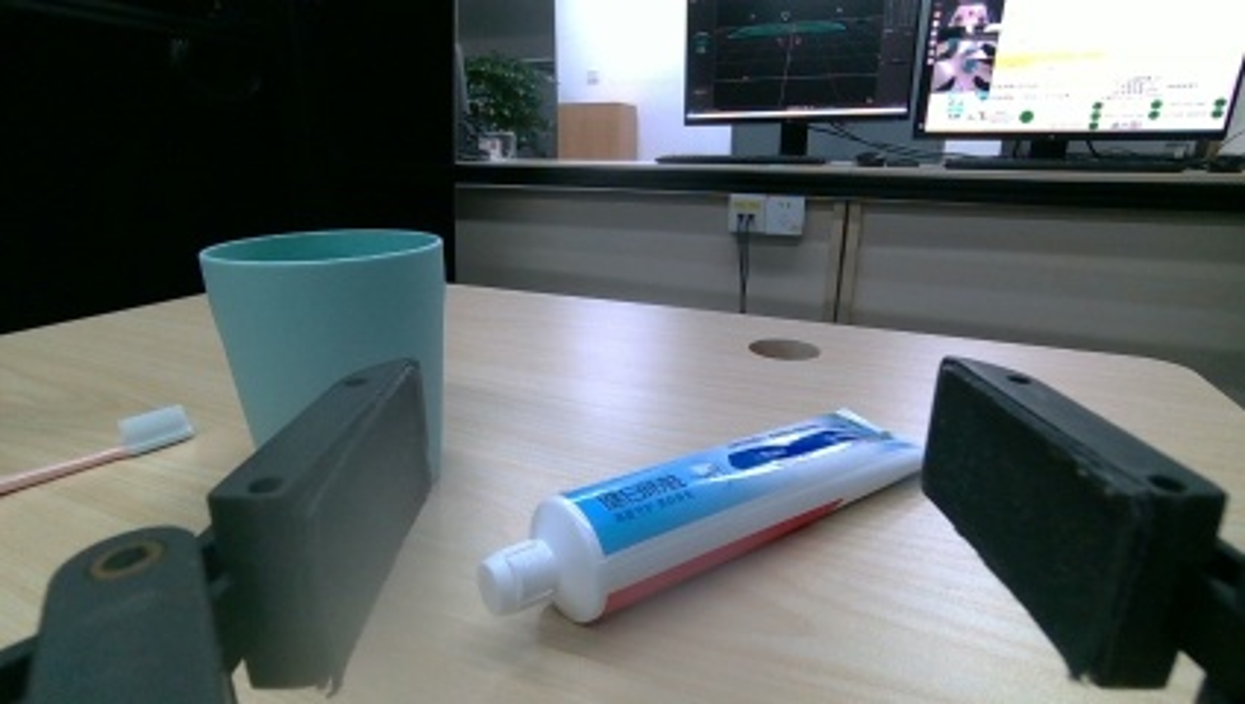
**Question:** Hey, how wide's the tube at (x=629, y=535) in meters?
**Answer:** 0.034 m.

